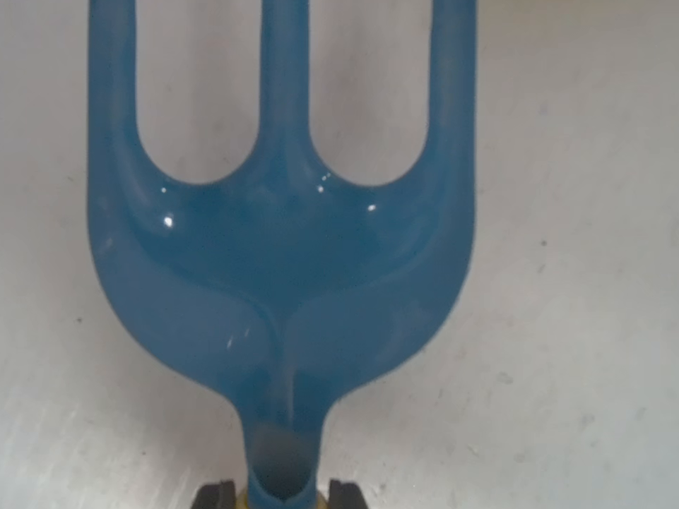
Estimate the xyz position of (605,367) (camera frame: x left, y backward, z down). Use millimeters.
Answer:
(-66, -143, 27)

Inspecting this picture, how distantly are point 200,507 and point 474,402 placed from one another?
7.9 centimetres

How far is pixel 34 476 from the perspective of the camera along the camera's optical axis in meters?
0.11

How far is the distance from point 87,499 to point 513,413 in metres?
0.11

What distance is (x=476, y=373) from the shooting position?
0.444 ft

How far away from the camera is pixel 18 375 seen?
10.8cm

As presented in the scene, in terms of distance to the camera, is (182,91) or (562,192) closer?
(182,91)

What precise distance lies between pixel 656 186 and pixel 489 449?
0.08 meters

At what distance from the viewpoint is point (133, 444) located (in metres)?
0.12

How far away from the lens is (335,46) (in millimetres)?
118

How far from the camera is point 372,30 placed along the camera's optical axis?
12.0cm

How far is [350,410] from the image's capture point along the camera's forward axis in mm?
129

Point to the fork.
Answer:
(278,246)

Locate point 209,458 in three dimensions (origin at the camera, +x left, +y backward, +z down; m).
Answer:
(0.034, -0.121, 0.049)

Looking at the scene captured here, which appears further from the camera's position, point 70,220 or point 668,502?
point 668,502

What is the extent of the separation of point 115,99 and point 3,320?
0.06 meters

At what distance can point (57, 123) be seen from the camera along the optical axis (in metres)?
0.11
